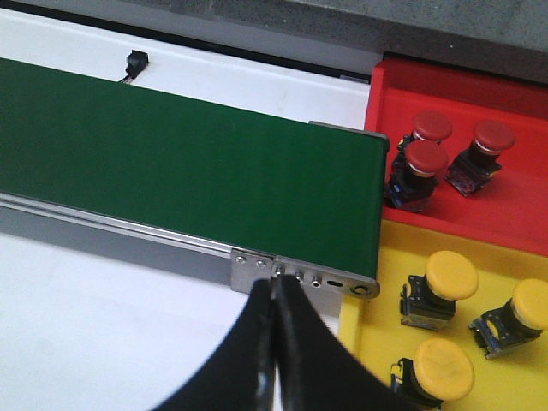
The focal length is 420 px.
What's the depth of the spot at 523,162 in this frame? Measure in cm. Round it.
49
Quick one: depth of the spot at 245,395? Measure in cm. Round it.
6
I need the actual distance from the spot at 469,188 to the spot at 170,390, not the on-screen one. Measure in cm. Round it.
34
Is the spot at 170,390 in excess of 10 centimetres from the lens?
Yes.
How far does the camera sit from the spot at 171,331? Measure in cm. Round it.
34
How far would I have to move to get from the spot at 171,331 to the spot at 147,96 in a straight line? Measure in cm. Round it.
22
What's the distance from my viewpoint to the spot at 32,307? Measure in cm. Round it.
35
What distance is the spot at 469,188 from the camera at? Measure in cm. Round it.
44
